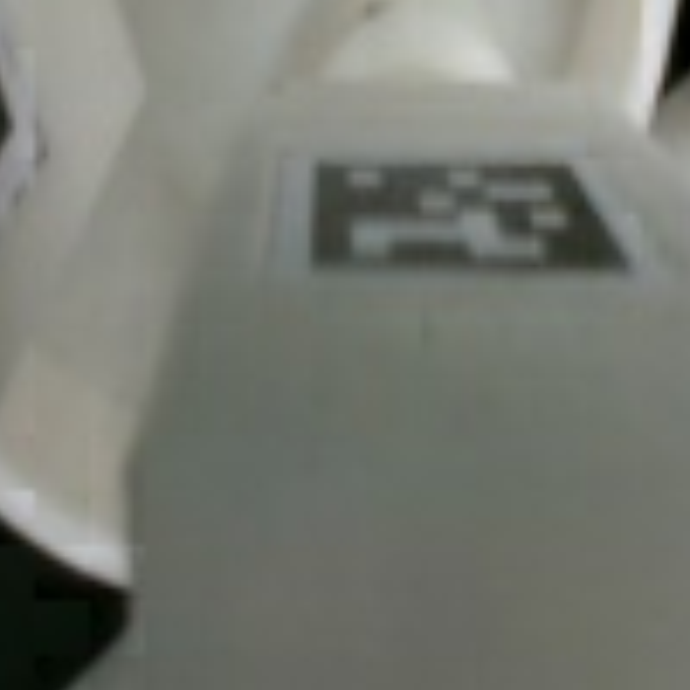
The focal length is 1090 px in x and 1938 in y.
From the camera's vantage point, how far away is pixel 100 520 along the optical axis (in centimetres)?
13.4

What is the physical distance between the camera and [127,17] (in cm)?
14.0

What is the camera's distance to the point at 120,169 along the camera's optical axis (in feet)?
0.474

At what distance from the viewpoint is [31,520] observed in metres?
0.131

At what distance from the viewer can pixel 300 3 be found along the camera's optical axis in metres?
0.141

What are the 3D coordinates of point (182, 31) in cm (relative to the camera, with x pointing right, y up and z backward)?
(-2.1, 2.3, -14.1)

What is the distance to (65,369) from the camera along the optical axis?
0.145 meters

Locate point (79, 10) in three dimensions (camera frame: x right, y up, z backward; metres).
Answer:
(-0.028, 0.020, -0.116)

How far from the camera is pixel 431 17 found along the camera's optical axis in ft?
0.433

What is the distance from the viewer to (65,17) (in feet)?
0.372

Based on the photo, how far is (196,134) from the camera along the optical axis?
5.67 inches

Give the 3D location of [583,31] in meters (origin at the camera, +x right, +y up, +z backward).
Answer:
(0.030, 0.022, -0.137)
